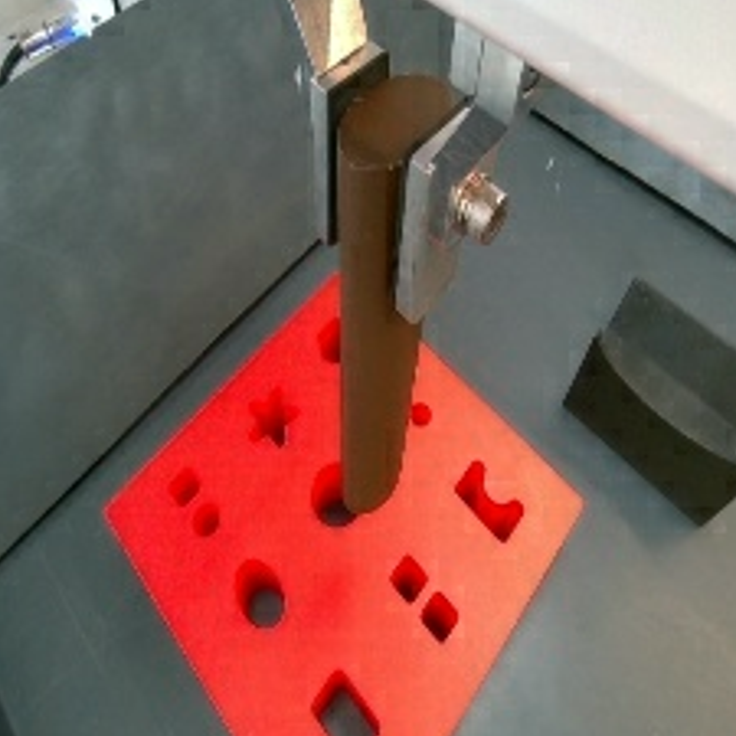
Q: Find the long brown oval peg and give the pixel. (Use 'skip' if it's out of view.)
A: <377, 296>
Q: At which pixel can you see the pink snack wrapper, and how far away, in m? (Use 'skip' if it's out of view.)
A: skip
